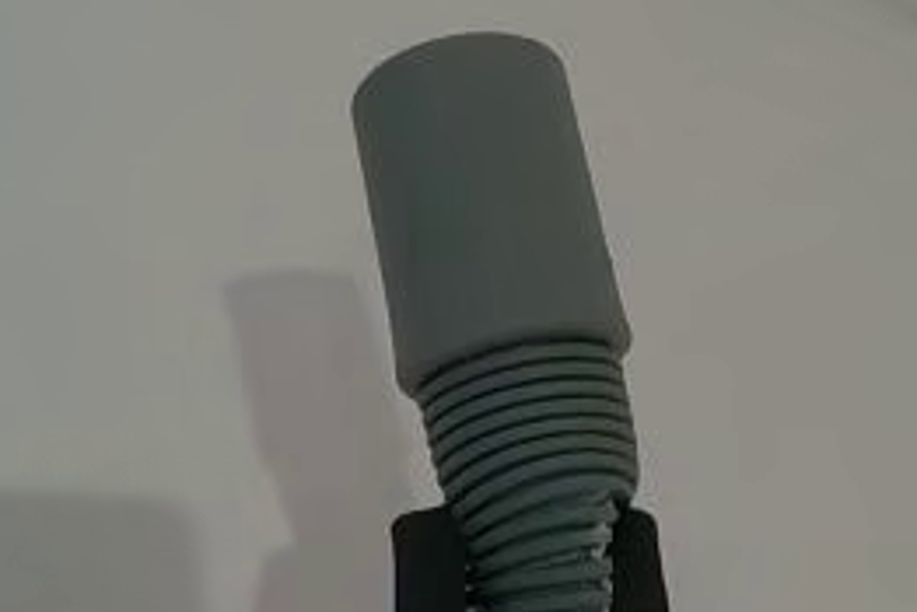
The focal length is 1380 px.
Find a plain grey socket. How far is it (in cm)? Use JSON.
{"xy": [498, 218], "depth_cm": 17.3}
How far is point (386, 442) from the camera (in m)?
0.298
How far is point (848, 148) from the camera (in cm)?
42.6
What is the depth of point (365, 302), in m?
0.319
